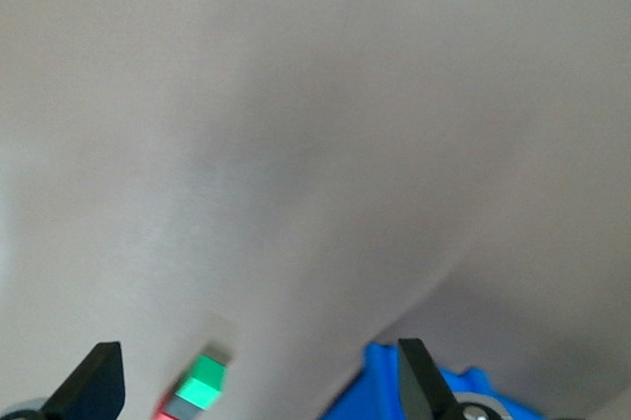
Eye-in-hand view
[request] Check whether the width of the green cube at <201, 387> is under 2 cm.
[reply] Nope
